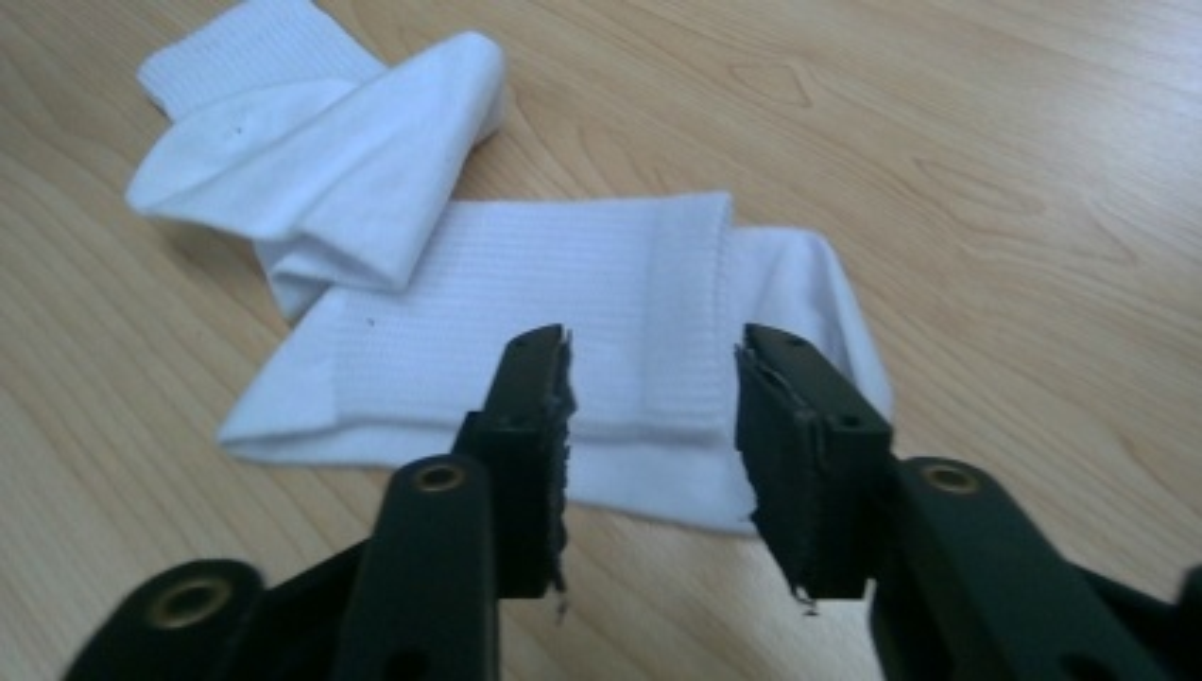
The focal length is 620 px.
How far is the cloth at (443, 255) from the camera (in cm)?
17.5
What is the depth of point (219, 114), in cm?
20.1
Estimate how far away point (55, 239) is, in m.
0.212
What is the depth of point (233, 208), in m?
0.172
